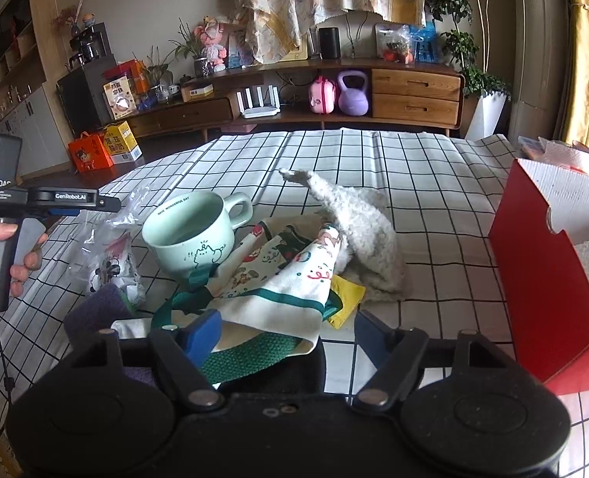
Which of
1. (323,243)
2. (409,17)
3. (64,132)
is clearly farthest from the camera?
(64,132)

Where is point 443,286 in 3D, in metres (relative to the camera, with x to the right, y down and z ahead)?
(0.145, 0.045, 0.250)

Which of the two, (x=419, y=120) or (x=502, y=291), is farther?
(x=419, y=120)

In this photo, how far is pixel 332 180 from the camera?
41.0cm

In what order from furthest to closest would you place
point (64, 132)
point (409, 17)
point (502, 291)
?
point (64, 132), point (409, 17), point (502, 291)

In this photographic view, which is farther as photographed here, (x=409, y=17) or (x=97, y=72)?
(x=97, y=72)

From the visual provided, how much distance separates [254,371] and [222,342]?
2.6 centimetres

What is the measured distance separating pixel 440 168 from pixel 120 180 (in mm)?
620

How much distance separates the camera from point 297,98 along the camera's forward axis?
175.4 centimetres

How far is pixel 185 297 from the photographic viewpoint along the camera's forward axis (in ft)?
0.706

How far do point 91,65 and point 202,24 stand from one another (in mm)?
963

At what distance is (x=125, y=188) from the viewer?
49.3 cm

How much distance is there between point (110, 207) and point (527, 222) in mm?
447

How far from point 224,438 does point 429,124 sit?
1.701 m

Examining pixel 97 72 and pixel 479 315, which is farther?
pixel 97 72

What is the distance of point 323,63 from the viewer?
4.666 feet

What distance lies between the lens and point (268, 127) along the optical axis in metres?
1.890

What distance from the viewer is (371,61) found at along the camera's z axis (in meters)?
1.378

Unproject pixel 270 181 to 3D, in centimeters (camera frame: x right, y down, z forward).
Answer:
(-3.6, -8.7, 42.7)

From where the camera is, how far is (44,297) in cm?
29.6

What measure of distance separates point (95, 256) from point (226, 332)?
31.3cm

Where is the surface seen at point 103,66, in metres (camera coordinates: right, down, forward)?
(-1.533, -1.414, 1.634)

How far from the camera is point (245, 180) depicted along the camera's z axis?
0.441 meters
